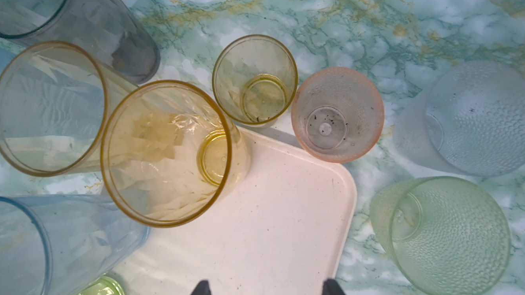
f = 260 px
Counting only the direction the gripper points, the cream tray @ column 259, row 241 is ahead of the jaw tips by 14.8cm.
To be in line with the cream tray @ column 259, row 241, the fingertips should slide 0.4cm to the left.
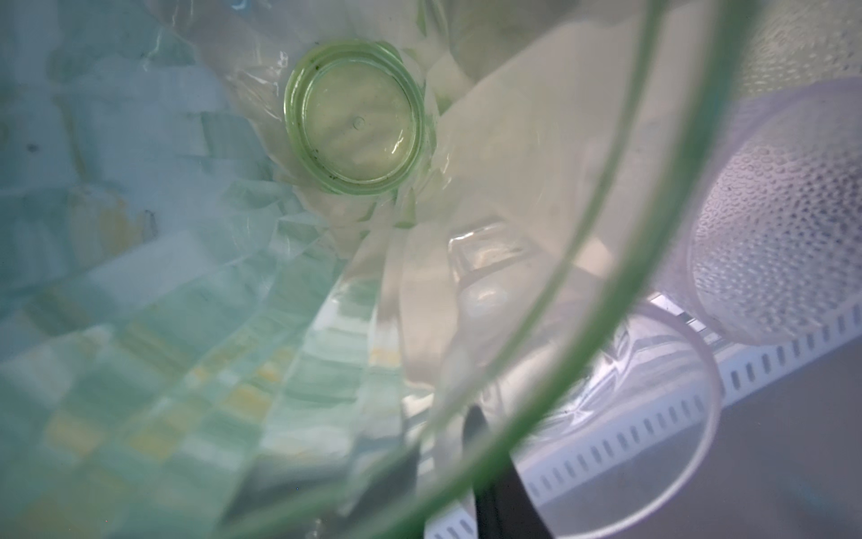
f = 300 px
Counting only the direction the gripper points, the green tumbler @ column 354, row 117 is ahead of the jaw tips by 8.8cm.
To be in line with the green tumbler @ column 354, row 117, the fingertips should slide 4.2cm to the left.
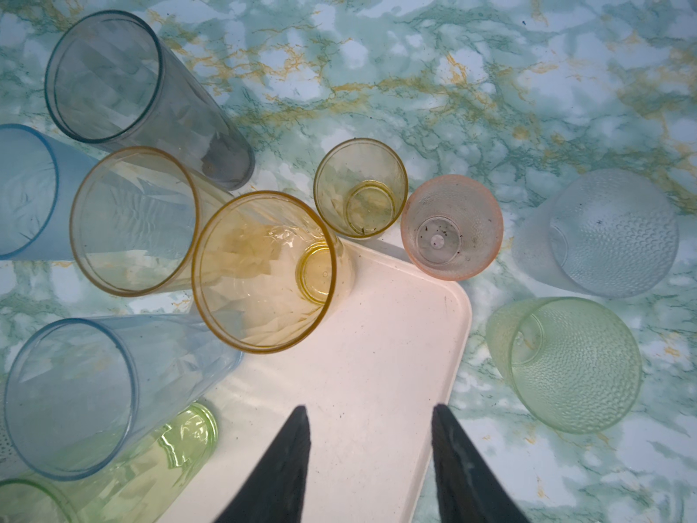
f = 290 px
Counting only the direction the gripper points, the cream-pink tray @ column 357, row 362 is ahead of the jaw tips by 15.0cm.
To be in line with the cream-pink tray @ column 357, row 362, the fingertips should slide 0.9cm to the left.
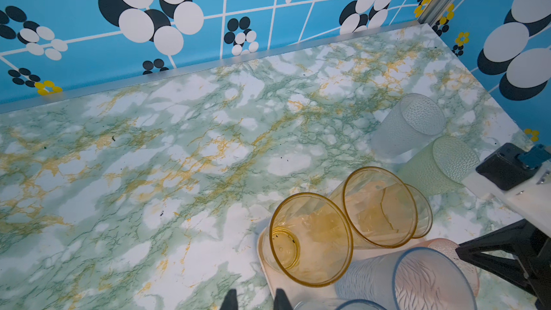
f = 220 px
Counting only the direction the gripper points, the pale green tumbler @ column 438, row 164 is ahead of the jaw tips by 22.1cm.
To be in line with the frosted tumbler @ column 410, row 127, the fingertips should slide 24.4cm to the right.
